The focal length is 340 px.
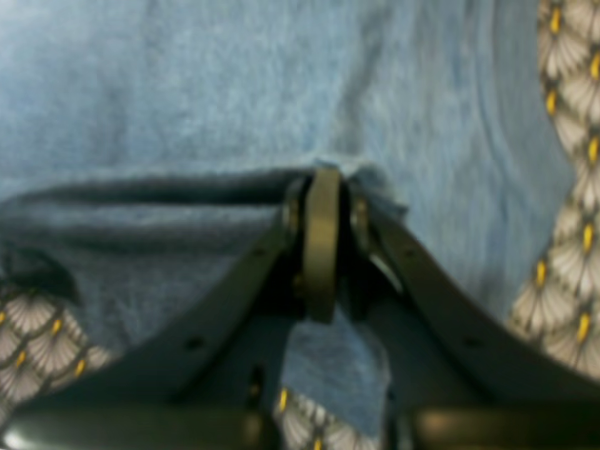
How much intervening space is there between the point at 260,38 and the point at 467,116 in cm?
12.0

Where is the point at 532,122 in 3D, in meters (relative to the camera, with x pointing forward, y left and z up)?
(0.160, -0.117, 0.052)

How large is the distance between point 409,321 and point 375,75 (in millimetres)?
149

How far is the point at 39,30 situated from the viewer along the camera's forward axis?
0.224 metres

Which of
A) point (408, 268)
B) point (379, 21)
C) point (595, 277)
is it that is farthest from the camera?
point (379, 21)

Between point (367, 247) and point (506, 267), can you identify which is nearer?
point (367, 247)

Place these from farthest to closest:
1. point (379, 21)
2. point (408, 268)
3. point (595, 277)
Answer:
point (379, 21) → point (595, 277) → point (408, 268)

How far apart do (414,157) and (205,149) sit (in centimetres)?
10.5

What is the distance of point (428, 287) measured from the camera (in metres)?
0.069

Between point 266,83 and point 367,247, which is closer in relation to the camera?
point 367,247

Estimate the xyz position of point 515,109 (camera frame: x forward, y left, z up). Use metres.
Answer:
(0.163, -0.110, 0.059)

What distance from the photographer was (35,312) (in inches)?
7.94

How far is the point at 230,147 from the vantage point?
6.94 inches

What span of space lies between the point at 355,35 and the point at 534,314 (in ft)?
0.556

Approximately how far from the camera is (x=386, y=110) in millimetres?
175

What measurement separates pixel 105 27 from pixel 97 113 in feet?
0.183

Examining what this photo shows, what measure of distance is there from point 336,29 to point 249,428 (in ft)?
0.649

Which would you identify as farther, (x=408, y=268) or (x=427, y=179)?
(x=427, y=179)

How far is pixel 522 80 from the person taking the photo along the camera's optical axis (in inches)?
6.42

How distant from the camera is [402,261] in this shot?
0.255ft

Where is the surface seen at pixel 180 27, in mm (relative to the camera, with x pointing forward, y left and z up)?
(201, 66, 111)

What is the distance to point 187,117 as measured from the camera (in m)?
0.184

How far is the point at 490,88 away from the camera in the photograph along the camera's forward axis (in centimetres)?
16.6
